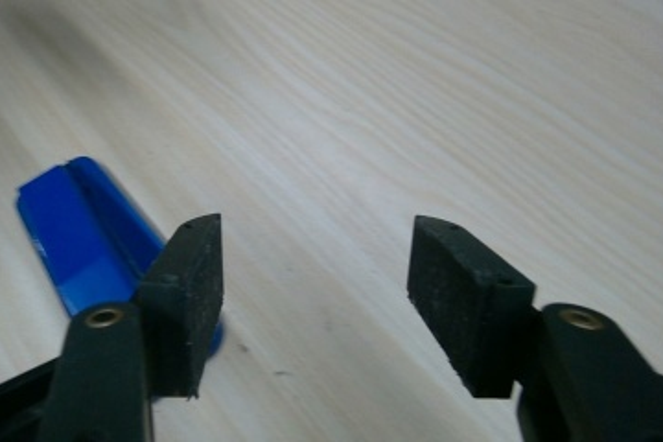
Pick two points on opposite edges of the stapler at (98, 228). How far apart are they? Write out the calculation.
Physical size ~ 5.1 cm
Edge pixels: (41, 257), (136, 210)
Size in pixels = sqrt((136 - 41)**2 + (257 - 210)**2) = 106 px
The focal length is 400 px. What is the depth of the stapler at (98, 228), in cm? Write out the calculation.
Depth = focal length * physical size / size in pixels = 400 * 5.1 / 106 = 19.2 cm
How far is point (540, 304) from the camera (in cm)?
19.7
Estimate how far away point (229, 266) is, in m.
0.207
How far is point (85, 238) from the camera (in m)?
0.200
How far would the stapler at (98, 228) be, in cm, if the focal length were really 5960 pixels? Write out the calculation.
Depth = focal length * physical size / size in pixels = 5960 * 5.1 / 106 = 286.8 cm
